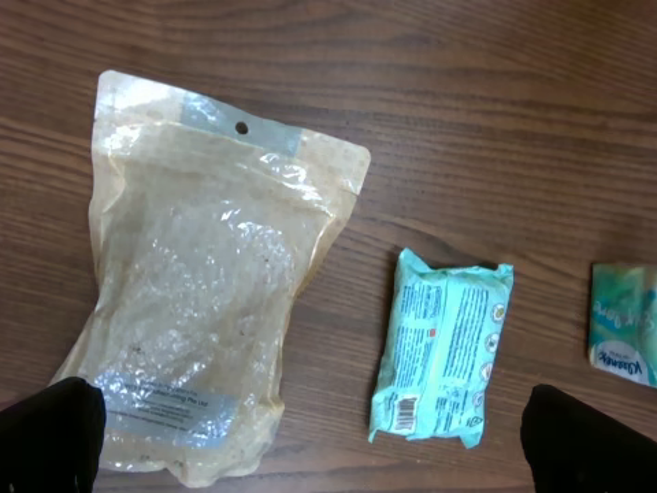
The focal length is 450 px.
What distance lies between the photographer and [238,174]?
0.251m

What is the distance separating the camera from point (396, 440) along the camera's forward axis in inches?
12.23

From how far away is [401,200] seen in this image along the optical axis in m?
0.298

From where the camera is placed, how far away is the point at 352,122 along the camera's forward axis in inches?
11.34

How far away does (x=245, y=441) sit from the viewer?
264 mm

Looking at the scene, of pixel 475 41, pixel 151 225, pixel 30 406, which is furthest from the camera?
pixel 475 41

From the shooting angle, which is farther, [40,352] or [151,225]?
[40,352]

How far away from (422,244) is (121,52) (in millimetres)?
224

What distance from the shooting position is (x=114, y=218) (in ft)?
0.783

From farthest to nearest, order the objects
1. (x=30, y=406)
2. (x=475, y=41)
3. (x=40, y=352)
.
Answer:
(x=475, y=41) > (x=40, y=352) > (x=30, y=406)

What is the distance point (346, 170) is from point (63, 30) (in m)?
0.187

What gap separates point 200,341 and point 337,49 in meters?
0.198

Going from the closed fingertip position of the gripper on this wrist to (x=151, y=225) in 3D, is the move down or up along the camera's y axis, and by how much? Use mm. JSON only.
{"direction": "up", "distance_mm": 45}

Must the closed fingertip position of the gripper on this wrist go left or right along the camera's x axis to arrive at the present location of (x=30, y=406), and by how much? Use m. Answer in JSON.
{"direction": "left", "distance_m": 0.047}

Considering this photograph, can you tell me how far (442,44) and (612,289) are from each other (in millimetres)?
201

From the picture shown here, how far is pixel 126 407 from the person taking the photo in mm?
241

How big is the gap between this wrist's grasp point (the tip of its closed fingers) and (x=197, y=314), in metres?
0.164

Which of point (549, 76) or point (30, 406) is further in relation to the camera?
point (549, 76)

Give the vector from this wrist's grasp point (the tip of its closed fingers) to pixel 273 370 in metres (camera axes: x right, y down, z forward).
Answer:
(-0.027, 0.038, 0.161)

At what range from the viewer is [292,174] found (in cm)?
26.0

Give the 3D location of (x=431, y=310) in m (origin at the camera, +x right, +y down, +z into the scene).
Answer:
(0.063, 0.039, 0.278)

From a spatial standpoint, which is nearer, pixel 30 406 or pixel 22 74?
pixel 30 406

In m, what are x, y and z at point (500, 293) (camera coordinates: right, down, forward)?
(0.108, 0.030, 0.286)

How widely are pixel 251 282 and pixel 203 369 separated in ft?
0.184

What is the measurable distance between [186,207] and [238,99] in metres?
0.081

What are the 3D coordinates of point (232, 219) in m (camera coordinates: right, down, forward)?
(-0.054, -0.015, 0.246)

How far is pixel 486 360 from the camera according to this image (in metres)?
0.288
